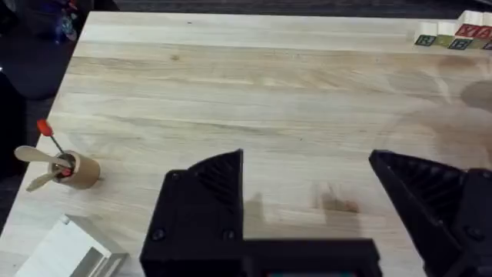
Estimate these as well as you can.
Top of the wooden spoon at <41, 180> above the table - 0.09 m
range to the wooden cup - 0.50 m
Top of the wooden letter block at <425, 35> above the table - 0.03 m
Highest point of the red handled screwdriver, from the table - 0.12 m
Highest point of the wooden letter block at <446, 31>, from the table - 0.03 m
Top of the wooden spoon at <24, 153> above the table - 0.10 m
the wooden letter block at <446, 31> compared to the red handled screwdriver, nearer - the red handled screwdriver
